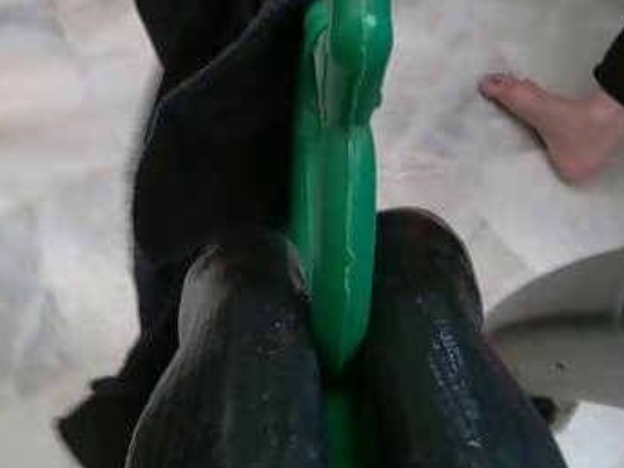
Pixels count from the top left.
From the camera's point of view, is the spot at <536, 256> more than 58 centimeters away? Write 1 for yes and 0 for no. 1
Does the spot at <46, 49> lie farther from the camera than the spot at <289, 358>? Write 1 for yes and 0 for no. 1
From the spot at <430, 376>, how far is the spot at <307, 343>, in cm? Approx. 1.1 centimeters.
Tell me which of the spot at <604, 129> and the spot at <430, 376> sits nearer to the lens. The spot at <430, 376>.
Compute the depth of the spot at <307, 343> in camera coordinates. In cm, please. Approx. 6.7 centimeters.
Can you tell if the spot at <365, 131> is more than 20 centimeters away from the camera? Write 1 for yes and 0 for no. 0
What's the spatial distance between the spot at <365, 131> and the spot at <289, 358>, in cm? Approx. 2.2 centimeters.
